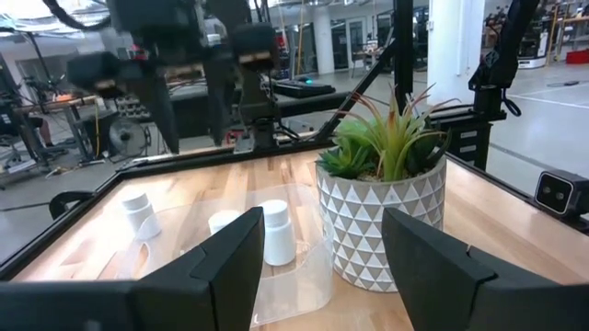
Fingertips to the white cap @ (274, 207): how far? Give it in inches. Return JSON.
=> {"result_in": 9.9}
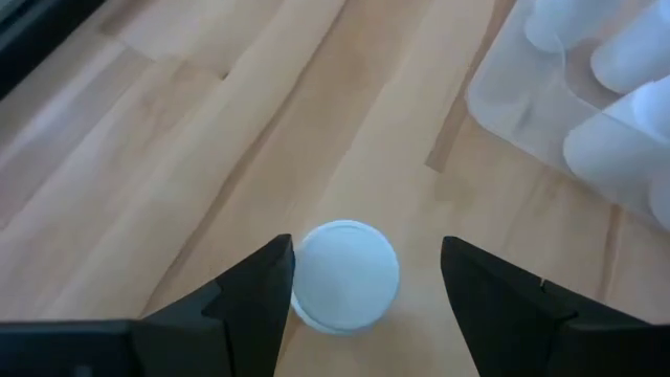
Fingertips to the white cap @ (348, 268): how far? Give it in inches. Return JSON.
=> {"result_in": 0.6}
